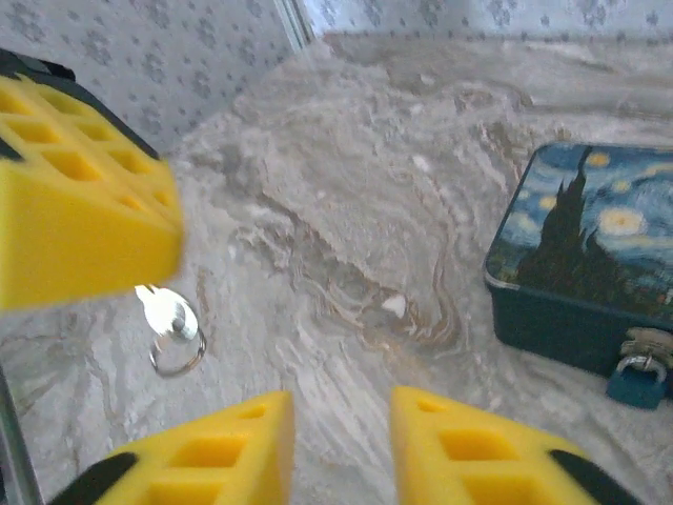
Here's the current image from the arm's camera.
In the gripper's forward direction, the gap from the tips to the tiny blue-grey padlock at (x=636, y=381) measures 4 inches.
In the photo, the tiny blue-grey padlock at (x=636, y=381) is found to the right of the gripper.
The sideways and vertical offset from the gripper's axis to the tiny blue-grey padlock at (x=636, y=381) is 6 inches right and 3 inches down.
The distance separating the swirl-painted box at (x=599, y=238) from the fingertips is 8 inches.
